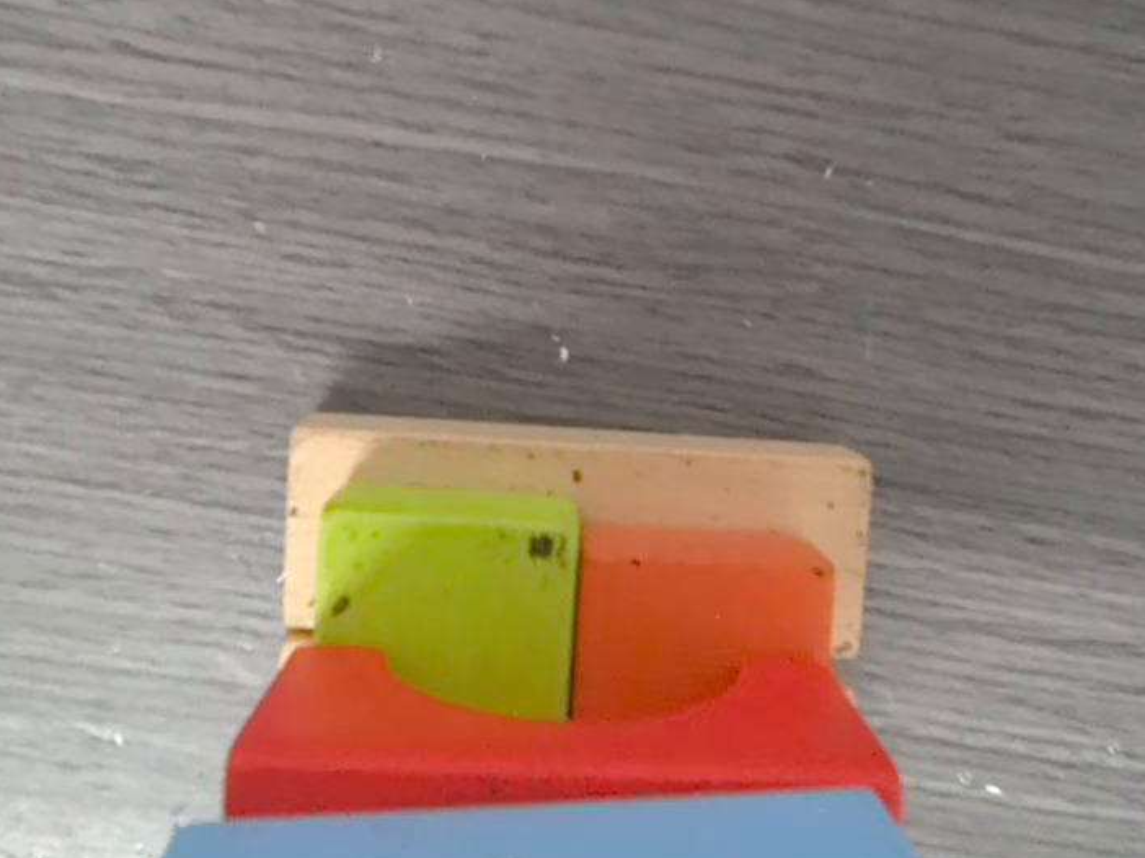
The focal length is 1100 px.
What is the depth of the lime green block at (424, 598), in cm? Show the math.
True size ≈ 2.9 cm
Opposite edges: (321, 592), (576, 608)
Size in pixels = √((576 − 321)² + (608 − 592)²) = 256 px
Depth = focal length × true size / size in pixels = 1100 × 2.9 / 256 = 12.5 cm
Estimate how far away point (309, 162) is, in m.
0.150
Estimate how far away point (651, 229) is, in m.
0.151
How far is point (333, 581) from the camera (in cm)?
12.6
